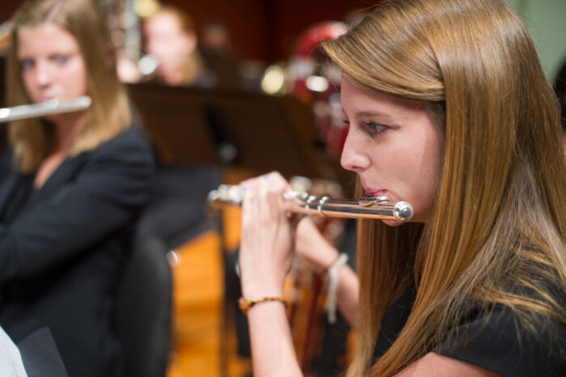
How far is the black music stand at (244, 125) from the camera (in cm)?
265.7
